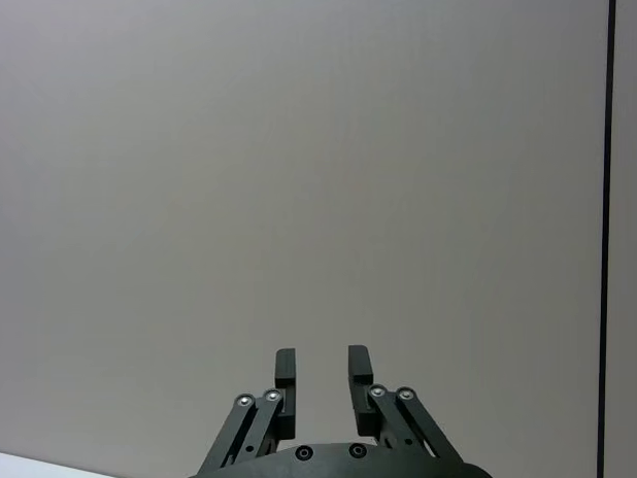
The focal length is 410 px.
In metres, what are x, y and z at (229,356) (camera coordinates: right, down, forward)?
(-0.085, 0.112, 0.383)

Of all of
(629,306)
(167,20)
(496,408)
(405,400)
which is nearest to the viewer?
(405,400)

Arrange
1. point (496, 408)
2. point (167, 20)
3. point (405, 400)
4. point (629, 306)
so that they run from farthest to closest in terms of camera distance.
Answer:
point (167, 20) > point (496, 408) > point (629, 306) > point (405, 400)

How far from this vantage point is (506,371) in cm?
31.4

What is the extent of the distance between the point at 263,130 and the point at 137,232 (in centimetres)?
16.5

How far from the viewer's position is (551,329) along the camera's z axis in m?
0.30

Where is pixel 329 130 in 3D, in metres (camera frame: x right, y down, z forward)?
(0.009, -0.093, 0.348)

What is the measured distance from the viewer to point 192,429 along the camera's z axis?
397 millimetres

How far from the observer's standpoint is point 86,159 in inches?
16.15

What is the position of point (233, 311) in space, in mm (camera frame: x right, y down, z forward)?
(-80, 68, 380)

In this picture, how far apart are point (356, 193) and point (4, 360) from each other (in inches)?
17.53

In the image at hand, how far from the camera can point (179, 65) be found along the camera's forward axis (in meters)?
0.38

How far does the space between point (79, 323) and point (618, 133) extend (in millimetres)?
514

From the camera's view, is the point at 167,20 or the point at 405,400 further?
the point at 167,20

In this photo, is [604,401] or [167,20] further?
[167,20]

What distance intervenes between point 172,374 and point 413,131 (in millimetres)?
323

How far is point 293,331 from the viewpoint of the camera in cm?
36.5

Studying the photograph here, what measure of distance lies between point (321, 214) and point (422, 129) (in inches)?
4.26

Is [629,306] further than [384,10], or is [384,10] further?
[384,10]

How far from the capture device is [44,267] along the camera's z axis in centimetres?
43.2

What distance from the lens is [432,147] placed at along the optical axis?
12.75 inches

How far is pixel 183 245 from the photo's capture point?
390 mm

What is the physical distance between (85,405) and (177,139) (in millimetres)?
304
